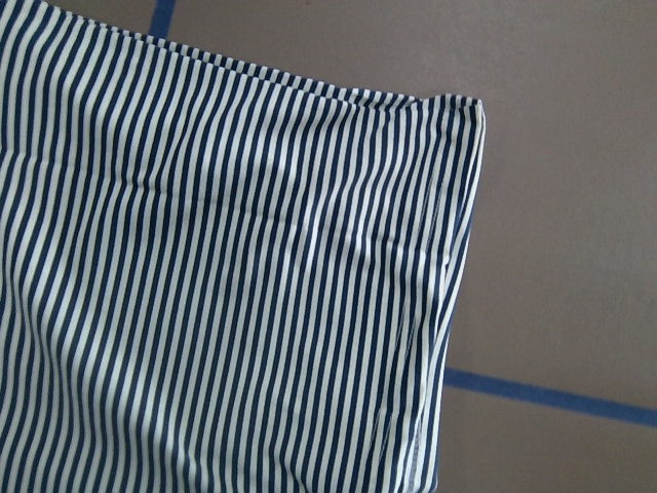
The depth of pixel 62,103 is 25 centimetres.
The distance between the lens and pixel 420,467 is 25 centimetres.
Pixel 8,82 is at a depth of 25 centimetres.
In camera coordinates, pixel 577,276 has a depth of 27 centimetres.
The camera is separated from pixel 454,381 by 26 centimetres.
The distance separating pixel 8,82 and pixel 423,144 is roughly 22 centimetres.
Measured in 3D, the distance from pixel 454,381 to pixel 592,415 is 8 centimetres.
